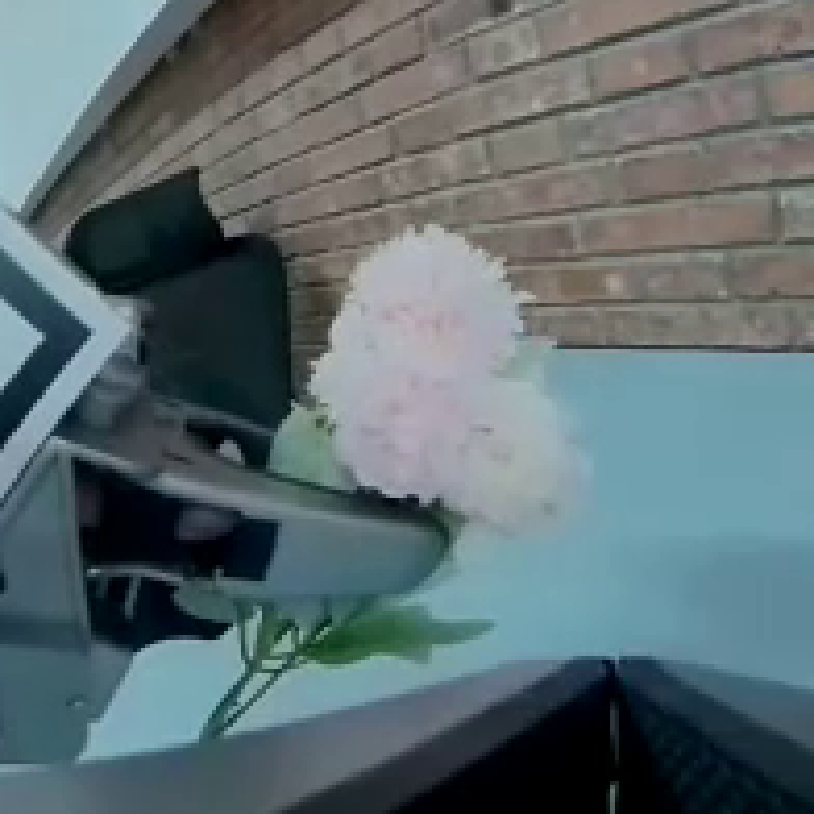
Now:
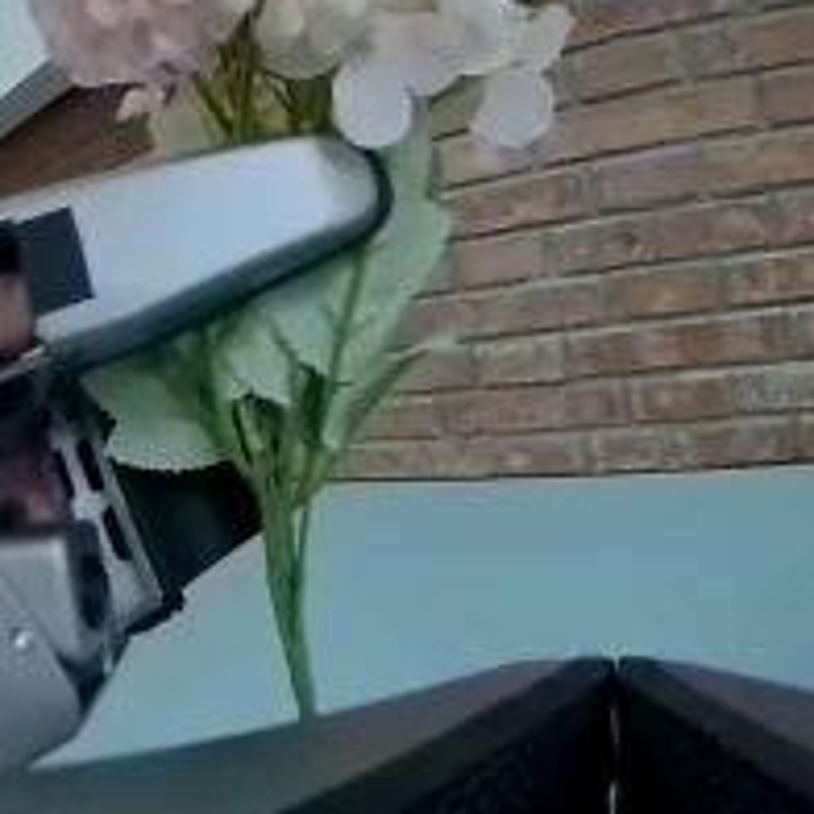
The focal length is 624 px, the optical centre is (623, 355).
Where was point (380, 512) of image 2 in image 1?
[639, 387]
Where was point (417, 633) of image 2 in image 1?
[739, 525]
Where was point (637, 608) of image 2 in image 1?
out of view
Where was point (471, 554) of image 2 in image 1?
[784, 434]
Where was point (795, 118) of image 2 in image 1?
out of view
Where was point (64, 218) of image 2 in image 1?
moved
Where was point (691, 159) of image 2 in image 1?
out of view
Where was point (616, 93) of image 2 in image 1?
out of view
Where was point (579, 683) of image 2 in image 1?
on the gripper
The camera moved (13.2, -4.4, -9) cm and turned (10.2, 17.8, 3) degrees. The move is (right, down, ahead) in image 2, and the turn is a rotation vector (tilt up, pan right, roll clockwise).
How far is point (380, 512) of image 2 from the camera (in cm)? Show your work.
Same point in image 1: (639, 387)
Lens distortion: too large to triangulate
Estimated depth ≈ 72.3 cm
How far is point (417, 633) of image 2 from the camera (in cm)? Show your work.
Same point in image 1: (739, 525)
Lens distortion: too large to triangulate
Estimated depth ≈ 48.4 cm
